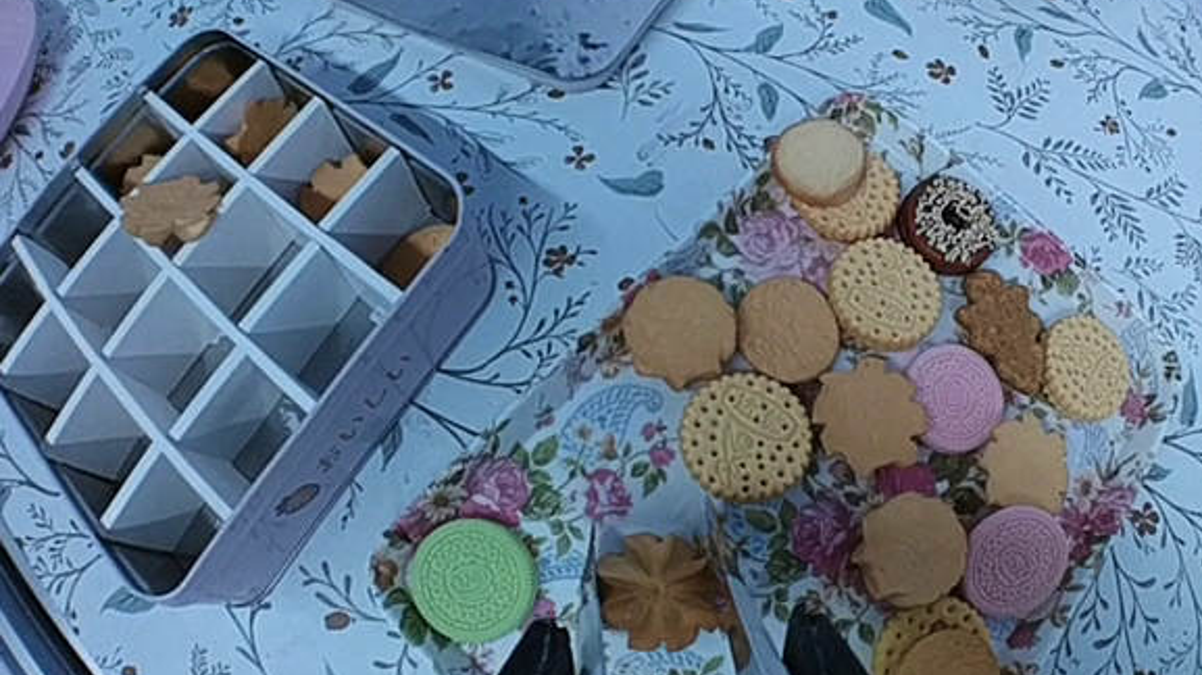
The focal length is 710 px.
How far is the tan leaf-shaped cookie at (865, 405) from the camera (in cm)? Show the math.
True span ≈ 3.7 cm
Opposite edges: (853, 371), (887, 465)
Span in pixels = sqrt((887 - 853)^2 + (465 - 371)^2) = 100 px
Depth = focal length * true span / span in pixels = 710 * 3.7 / 100 = 26.3 cm
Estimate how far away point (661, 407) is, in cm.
25.9
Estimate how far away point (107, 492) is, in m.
0.209
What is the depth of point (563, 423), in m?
0.255
